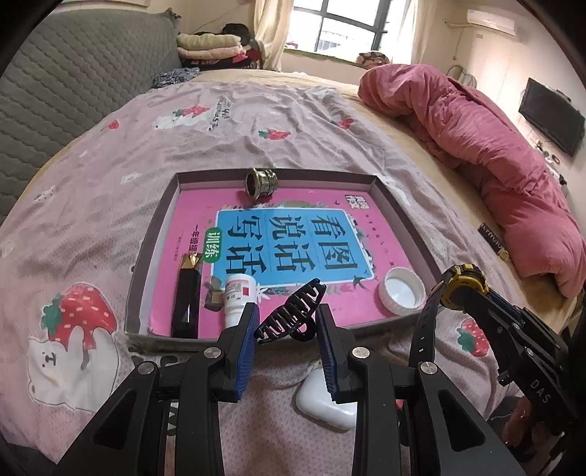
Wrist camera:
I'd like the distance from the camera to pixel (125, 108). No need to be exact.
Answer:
49cm.
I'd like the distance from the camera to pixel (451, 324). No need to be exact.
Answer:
21cm.
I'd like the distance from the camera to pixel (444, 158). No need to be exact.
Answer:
58cm.
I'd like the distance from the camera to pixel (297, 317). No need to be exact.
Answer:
10cm.
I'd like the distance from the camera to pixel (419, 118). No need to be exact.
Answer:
63cm.
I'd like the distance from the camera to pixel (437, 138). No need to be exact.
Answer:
57cm.
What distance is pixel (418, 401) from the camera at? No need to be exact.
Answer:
5cm.
